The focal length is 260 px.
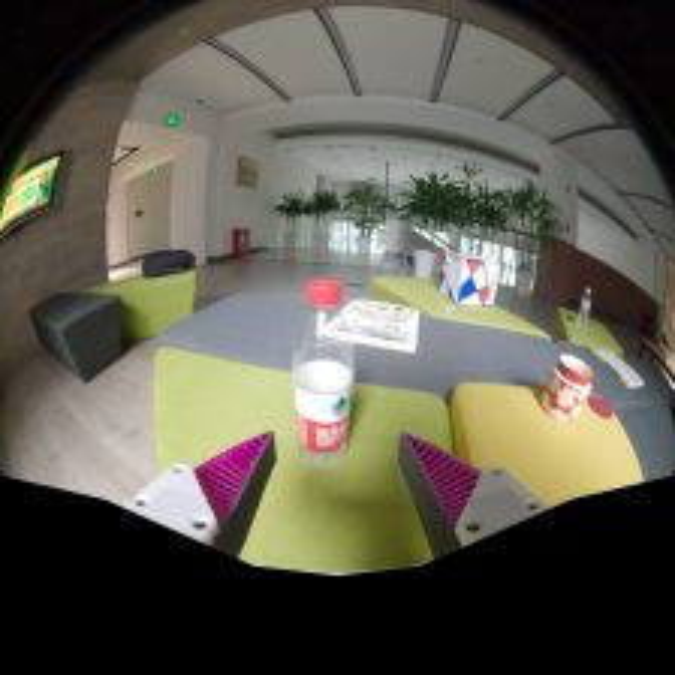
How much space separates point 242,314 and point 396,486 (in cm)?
70.4

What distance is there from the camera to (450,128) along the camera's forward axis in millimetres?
3454

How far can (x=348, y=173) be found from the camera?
8805 mm

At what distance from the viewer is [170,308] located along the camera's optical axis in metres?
1.423

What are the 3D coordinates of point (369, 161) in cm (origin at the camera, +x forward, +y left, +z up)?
(690.2, -97.8, 551.0)

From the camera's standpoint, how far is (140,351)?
1.286 meters

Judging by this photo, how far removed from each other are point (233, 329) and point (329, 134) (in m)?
6.440

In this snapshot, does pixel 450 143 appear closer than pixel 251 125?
No

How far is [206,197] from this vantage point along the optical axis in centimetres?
387.1

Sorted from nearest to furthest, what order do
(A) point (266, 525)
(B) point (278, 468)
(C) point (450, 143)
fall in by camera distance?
(A) point (266, 525), (B) point (278, 468), (C) point (450, 143)

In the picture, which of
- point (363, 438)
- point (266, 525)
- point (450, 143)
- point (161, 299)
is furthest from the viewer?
point (450, 143)

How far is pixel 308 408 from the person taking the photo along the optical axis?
10.75 inches

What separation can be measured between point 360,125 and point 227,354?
237.71 inches

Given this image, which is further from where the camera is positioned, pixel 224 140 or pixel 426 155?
pixel 426 155

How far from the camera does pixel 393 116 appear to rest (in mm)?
3514

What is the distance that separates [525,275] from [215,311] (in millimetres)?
4510

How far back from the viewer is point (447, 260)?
1.153 metres

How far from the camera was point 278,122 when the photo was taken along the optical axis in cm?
397.8

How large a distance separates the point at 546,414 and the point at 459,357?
307 millimetres

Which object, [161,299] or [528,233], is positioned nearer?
[161,299]

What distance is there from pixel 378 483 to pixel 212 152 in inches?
208.95

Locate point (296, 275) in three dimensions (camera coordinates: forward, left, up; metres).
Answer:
(3.486, 0.557, 0.828)

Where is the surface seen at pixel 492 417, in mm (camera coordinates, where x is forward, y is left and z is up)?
(344, -240, -125)
